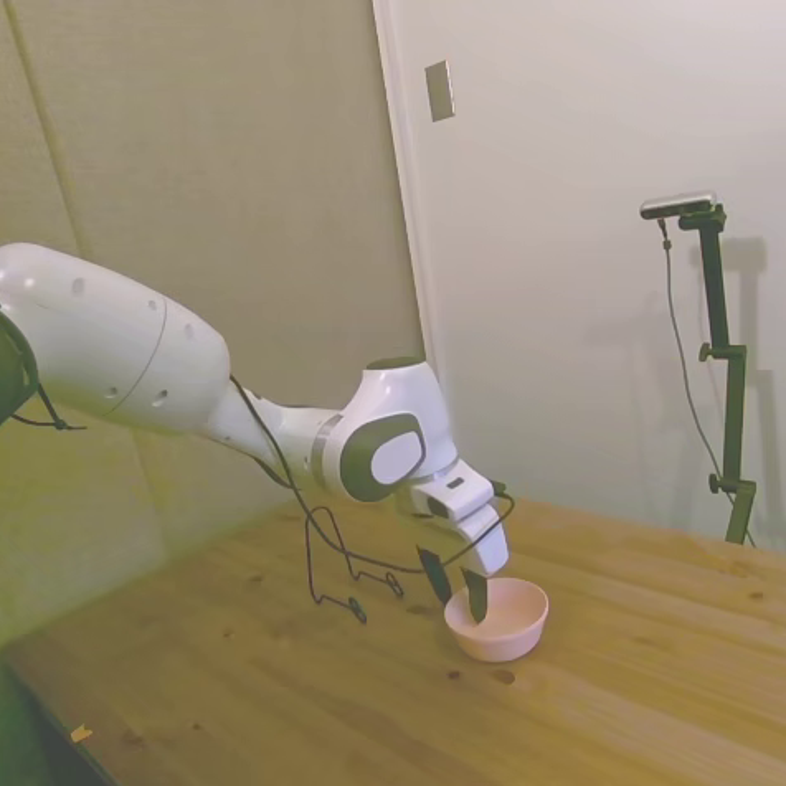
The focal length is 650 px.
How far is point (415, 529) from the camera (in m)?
0.825
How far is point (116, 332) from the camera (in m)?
0.460
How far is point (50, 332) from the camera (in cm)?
43.4
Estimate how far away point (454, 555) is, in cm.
77.4
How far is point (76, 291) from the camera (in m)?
0.446
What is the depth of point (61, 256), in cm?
45.5
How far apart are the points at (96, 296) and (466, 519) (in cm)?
42.5
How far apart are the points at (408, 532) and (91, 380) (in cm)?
46.5
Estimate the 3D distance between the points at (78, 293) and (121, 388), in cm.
7.3
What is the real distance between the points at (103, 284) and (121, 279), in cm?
2.0
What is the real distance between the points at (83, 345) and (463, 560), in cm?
46.8
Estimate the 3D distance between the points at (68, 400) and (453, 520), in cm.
39.8
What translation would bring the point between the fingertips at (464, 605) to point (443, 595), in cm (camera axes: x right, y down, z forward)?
-2.9, -0.7, 2.1
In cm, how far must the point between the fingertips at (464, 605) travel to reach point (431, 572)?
6.1
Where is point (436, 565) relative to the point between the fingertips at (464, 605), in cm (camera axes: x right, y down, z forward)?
-3.7, -5.0, 0.8
